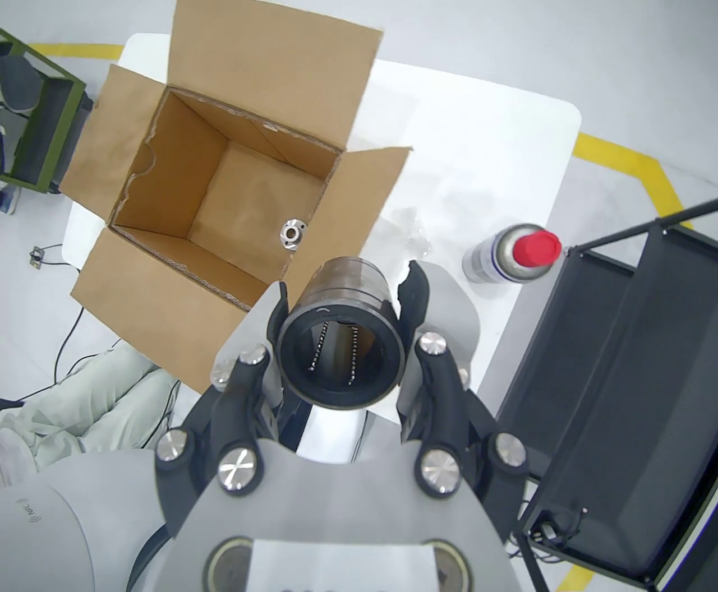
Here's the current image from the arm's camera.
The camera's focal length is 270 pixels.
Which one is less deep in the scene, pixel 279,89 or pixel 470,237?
pixel 279,89

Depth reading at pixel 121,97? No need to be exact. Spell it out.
thirty-eight centimetres

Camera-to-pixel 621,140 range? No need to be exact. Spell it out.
ninety-three centimetres

